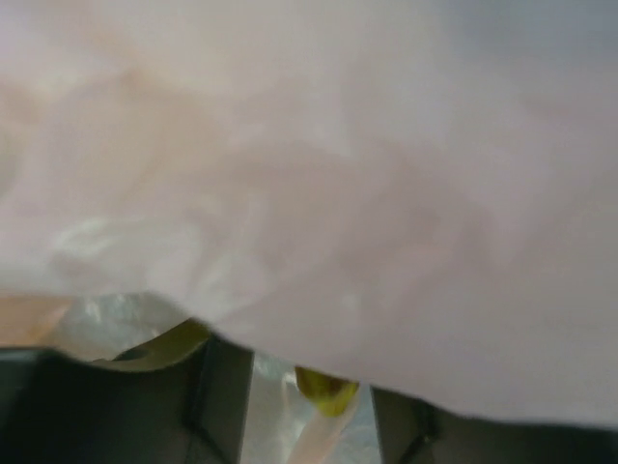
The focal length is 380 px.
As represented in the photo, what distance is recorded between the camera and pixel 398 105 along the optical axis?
0.572ft

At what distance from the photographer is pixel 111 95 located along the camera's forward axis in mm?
167

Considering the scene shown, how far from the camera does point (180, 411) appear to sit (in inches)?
2.59

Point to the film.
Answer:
(318, 164)

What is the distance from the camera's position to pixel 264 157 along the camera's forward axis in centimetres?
17.5

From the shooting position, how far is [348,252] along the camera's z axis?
0.183 meters

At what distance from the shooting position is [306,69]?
0.557 feet

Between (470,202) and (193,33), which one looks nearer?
(193,33)

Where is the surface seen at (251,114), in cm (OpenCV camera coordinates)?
(-2.8, -5.5, 17.2)

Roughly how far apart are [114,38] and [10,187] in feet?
0.263

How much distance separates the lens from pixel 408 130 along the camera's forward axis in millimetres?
176

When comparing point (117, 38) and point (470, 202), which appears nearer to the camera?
point (117, 38)

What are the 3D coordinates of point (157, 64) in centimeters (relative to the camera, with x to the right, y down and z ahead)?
(-6.8, -7.5, 16.4)

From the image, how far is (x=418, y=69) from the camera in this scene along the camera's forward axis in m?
0.174

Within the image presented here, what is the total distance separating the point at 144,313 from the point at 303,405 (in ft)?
0.288

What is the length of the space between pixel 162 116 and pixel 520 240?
0.603 feet

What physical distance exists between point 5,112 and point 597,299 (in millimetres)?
296
